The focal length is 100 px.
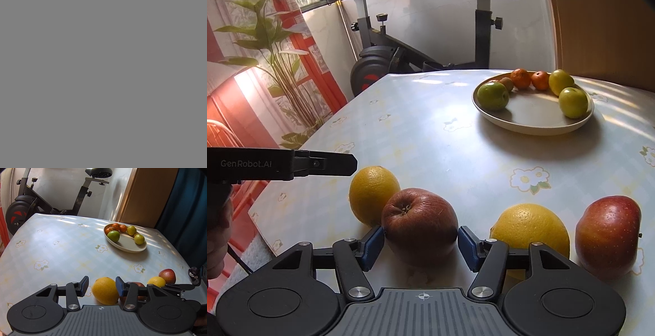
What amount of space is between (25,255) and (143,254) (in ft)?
1.438

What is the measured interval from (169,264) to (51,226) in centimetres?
57.3

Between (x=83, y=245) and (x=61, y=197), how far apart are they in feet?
3.035

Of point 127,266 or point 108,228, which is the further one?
point 108,228

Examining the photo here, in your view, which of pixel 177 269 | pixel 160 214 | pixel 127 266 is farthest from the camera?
pixel 160 214

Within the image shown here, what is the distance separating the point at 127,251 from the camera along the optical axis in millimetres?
335

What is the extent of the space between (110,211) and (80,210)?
17.92 inches

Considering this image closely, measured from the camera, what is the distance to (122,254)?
1.135 feet

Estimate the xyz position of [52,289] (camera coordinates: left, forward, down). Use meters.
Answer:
(0.048, 0.082, 0.033)

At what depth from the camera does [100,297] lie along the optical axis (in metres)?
0.178

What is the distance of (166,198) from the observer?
19.23 inches

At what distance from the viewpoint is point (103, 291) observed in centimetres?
17.7

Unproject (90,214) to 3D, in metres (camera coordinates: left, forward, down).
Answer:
(0.143, 1.130, -0.504)

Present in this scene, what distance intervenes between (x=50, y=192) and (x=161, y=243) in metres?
1.176

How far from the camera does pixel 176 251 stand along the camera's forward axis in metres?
0.495

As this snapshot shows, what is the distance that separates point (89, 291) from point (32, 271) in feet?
0.537

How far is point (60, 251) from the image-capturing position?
0.944 feet

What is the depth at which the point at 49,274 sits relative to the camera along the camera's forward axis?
8.75 inches

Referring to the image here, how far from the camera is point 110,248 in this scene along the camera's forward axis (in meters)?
0.355

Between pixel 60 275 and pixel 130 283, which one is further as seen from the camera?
pixel 60 275

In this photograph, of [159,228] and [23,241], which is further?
[159,228]

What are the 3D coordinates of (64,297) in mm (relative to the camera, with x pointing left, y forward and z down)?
(85, 192, 95)

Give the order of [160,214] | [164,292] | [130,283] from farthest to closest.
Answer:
1. [160,214]
2. [130,283]
3. [164,292]
